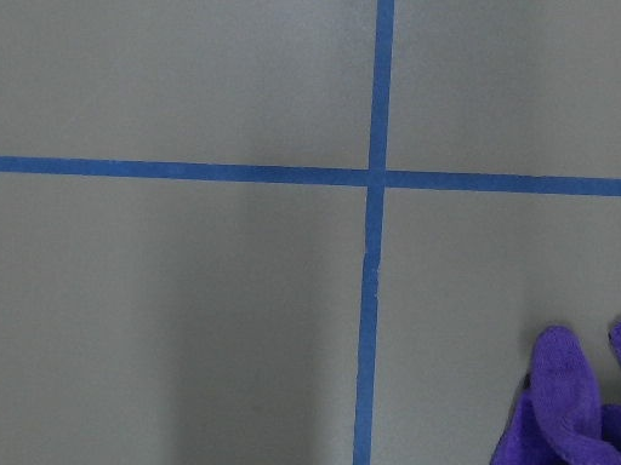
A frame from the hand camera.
Input: Say whether pixel column 604, row 452 sits closer to the lens than pixel column 520, row 258 does.
Output: Yes.
Input: What is the depth value of pixel column 250, row 397 in mm? Reply in plain English.
Output: It's about 331 millimetres away.
Input: the depth at pixel column 522, row 154 in mm? Reply in plain English.
Output: 321 millimetres, roughly.
Input: From the camera, how far is pixel column 417, row 212 in mm? Reply in plain English.
Output: Roughly 325 millimetres.
Input: What's the distance from my viewpoint to pixel column 414, row 409 in mm? Reply in plain English.
Output: Close to 322 millimetres.
Input: How far into the scene is pixel column 189, row 253, counting from the camera in mm? Reply in plain English.
Output: 338 millimetres, roughly.
Input: what's the real distance pixel column 189, row 253 to pixel column 520, row 258
Report lengths in mm. Reply in plain English.
Output: 193 millimetres or so.
